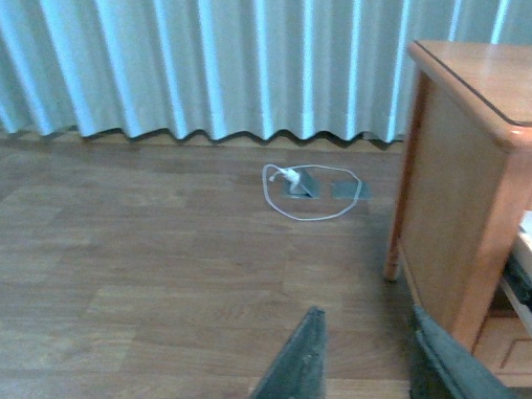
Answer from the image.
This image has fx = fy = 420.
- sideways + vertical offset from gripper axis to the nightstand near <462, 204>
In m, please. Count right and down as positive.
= (0.16, 0.15)
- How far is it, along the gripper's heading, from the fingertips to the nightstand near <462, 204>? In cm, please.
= 38
